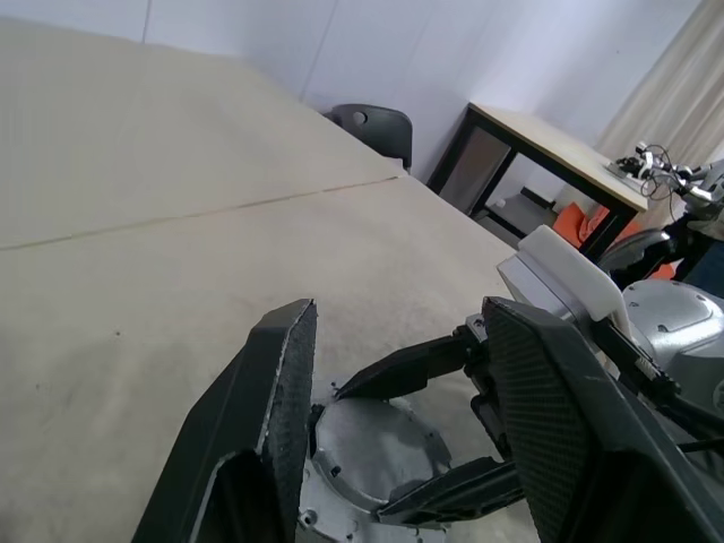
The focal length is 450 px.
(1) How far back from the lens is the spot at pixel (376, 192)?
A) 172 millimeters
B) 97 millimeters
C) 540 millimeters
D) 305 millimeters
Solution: C
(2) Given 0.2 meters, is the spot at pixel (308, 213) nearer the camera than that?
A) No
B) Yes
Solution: A
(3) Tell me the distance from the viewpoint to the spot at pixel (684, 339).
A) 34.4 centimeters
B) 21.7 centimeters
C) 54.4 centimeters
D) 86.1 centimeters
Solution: B
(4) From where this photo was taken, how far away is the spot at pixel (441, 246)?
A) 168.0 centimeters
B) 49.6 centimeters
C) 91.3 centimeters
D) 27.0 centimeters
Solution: B
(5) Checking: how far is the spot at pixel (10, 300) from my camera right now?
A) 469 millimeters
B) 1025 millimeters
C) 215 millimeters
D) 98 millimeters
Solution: C
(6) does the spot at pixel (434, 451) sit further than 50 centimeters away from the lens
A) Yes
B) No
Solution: B
